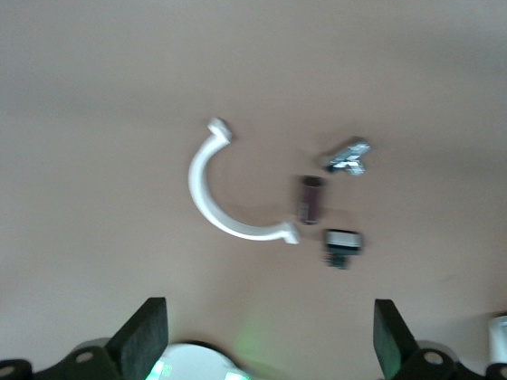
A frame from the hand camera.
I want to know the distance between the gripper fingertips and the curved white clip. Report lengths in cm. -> Approx. 32.3 centimetres.
